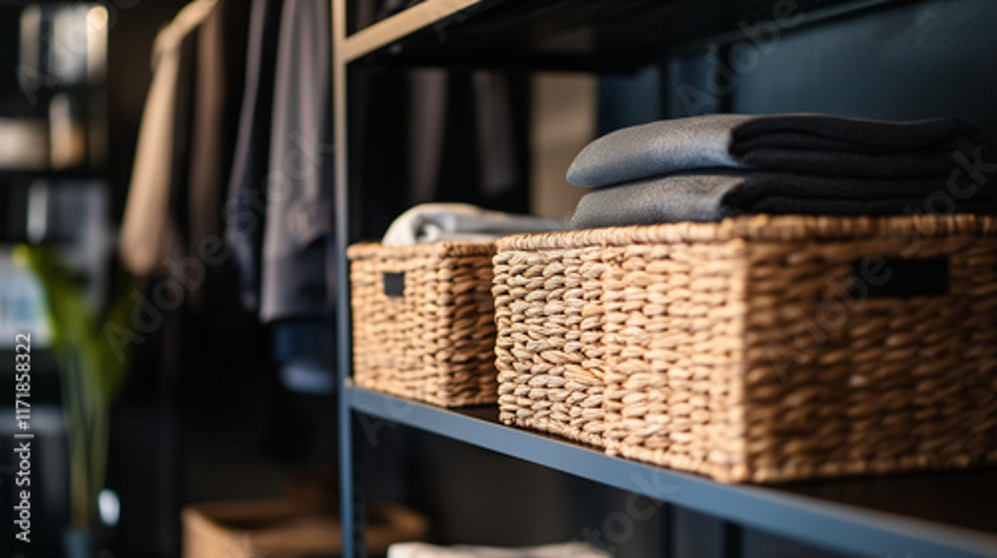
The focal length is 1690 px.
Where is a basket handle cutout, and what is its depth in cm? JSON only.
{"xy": [900, 278], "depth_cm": 139.5}
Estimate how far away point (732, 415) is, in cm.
136.4
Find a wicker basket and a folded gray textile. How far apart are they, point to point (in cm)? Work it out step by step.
Wicker basket: at (425, 321), depth ≈ 187.9 cm
Folded gray textile: at (776, 146), depth ≈ 145.2 cm
Gap across the image ≈ 35.7 cm
Depth gap = 187.9 − 145.2 = 42.7 cm
Total distance = √(gap across the image² + depth gap²) = √(35.7² + 42.7²) = 55.7 cm
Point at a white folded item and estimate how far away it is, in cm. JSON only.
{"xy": [463, 224], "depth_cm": 197.3}
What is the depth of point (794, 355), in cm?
136.5
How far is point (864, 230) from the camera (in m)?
1.373
